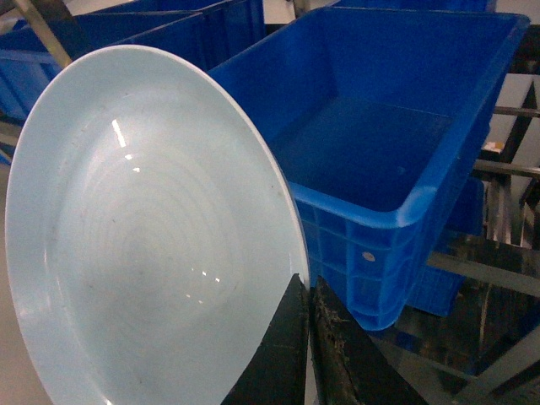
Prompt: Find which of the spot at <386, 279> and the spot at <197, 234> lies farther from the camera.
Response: the spot at <386, 279>

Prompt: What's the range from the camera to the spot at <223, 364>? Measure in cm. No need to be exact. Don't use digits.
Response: thirteen centimetres

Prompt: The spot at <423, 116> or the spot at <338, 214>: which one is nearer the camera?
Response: the spot at <338, 214>

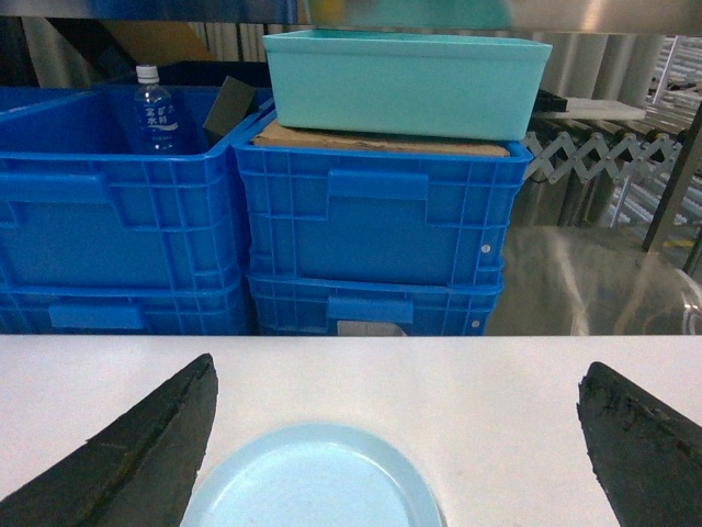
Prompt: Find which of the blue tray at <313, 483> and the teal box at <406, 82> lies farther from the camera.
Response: the teal box

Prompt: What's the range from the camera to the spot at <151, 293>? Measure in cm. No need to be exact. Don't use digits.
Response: forty-nine centimetres

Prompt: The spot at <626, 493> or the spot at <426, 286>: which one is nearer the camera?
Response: the spot at <626, 493>

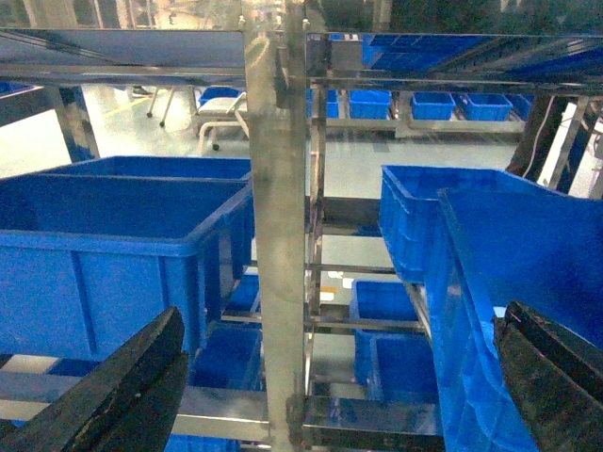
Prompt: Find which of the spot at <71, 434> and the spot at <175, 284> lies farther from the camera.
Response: the spot at <175, 284>

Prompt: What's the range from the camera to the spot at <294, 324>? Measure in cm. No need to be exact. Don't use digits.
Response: thirty-three centimetres

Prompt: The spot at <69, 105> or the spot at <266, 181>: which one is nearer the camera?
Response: the spot at <266, 181>

